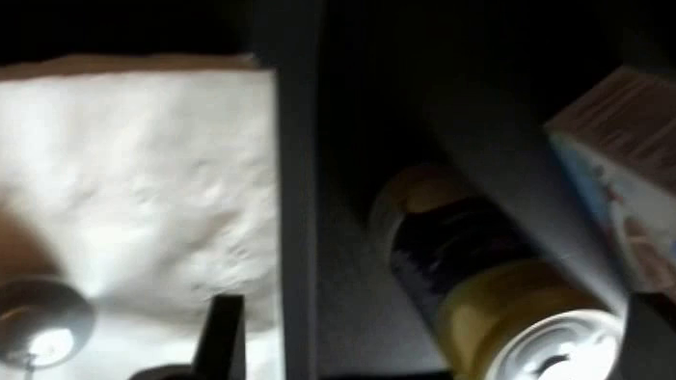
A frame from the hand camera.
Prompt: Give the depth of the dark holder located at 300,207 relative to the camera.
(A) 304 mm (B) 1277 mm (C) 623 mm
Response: A

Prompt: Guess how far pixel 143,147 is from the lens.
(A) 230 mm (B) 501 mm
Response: A

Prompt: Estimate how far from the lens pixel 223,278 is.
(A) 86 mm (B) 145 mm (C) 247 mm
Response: C

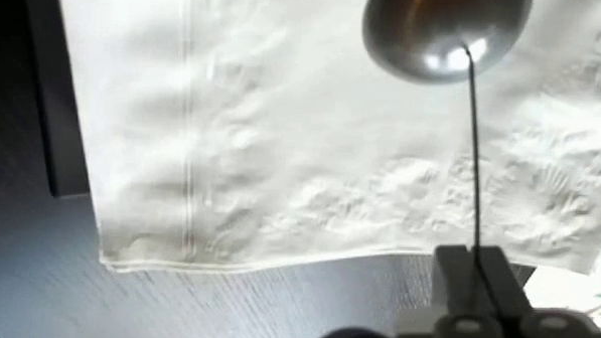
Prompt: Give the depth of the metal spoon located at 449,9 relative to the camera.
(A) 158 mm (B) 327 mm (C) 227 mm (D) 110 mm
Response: A

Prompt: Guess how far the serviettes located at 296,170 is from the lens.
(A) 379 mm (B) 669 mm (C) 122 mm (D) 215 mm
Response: D

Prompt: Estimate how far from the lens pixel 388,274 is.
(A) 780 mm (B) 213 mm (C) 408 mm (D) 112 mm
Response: C

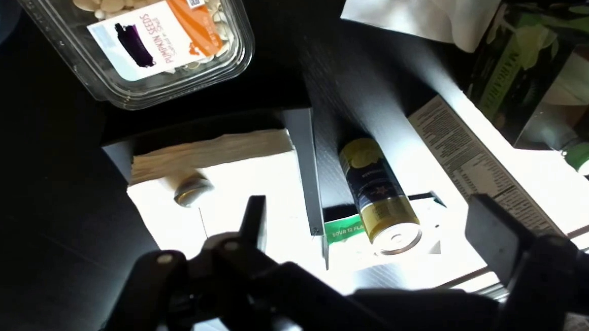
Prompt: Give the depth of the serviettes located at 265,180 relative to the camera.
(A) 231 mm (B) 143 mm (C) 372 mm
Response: C

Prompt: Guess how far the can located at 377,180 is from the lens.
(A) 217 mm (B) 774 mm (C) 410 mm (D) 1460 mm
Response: C

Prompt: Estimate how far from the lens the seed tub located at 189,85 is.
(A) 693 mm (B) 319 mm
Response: B

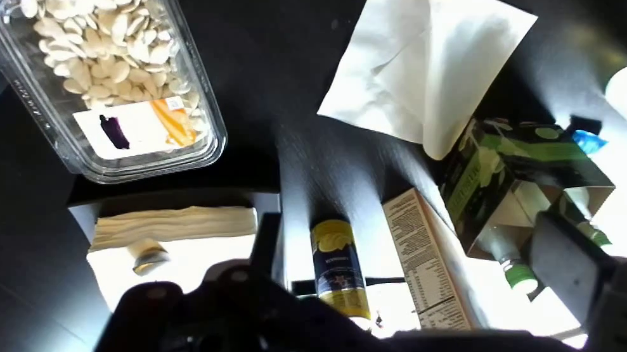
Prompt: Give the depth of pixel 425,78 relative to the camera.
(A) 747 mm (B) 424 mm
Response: B

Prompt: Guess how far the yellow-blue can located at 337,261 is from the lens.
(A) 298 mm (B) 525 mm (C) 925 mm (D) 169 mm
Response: B

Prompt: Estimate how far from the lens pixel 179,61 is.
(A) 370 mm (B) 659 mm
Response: A

